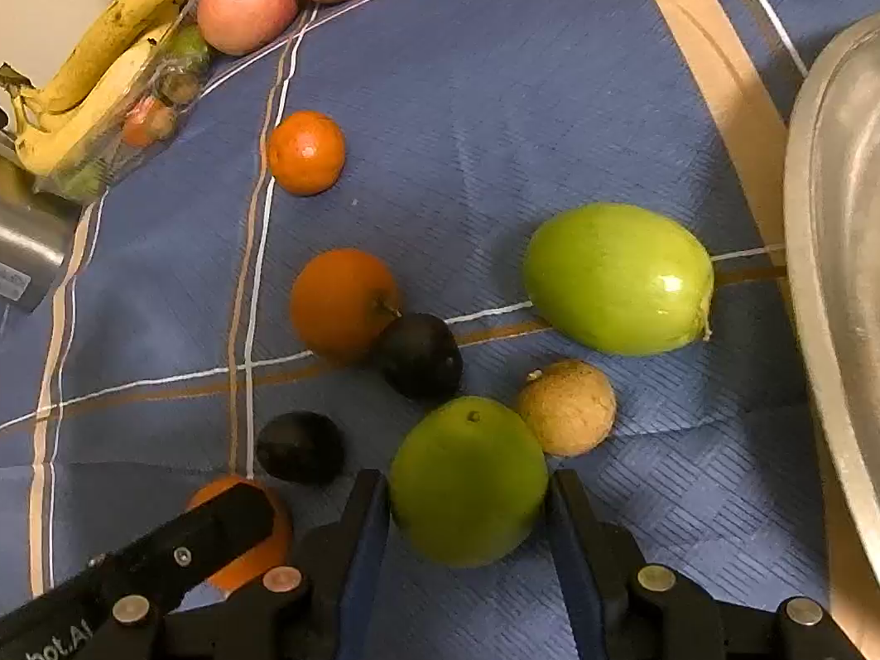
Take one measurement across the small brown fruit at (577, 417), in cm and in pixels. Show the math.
True span ~ 2.3 cm
Edges: (545, 369), (596, 446)
Span in pixels = sqrt((596 - 545)**2 + (446 - 369)**2) = 92 px
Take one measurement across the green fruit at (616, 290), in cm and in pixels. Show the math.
True span ~ 3.7 cm
Edges: (610, 353), (626, 204)
Span in pixels = sqrt((626 - 610)**2 + (353 - 204)**2) = 150 px
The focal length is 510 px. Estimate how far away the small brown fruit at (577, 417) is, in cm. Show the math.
Depth = focal length * true span / span in pixels = 510 * 2.3 / 92 = 12.8 cm
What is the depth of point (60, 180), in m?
0.295
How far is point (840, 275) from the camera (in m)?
0.107
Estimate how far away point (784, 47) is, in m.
0.138
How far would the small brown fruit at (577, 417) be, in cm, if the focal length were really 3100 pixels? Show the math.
Depth = focal length * true span / span in pixels = 3100 * 2.3 / 92 = 77.5 cm
